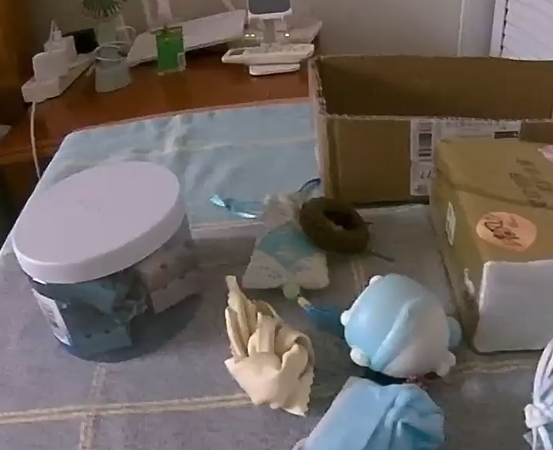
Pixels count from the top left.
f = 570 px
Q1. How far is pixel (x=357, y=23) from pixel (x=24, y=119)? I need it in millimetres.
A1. 618mm.

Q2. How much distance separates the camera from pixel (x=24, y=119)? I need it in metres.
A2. 0.805m.

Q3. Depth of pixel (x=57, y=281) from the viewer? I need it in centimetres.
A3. 26.7cm.

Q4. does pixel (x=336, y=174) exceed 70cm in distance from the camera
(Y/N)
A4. N.

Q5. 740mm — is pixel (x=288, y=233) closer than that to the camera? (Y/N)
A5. Y.

